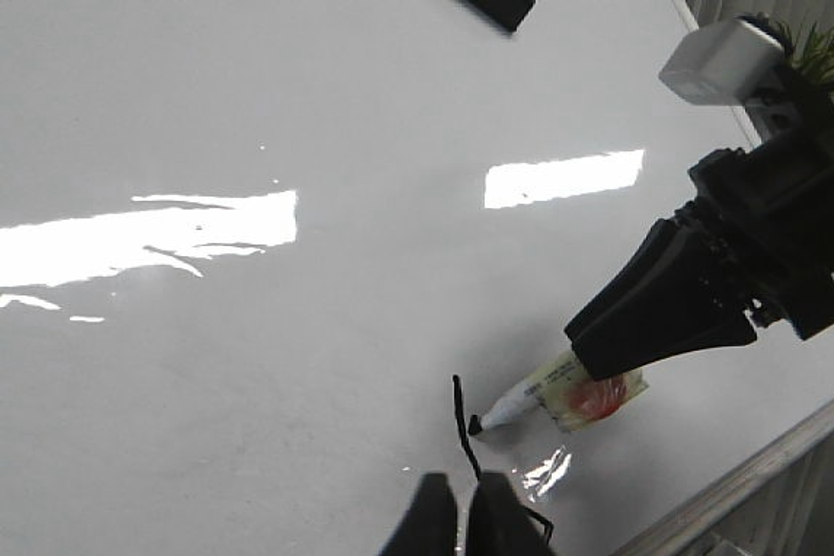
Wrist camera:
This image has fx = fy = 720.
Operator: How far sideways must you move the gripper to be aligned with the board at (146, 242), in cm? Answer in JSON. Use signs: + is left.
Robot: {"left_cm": 12}
